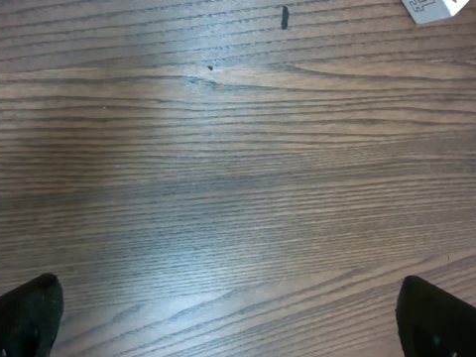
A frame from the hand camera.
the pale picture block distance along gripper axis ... 163 mm
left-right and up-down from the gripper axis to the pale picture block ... Right 129 mm; up 77 mm
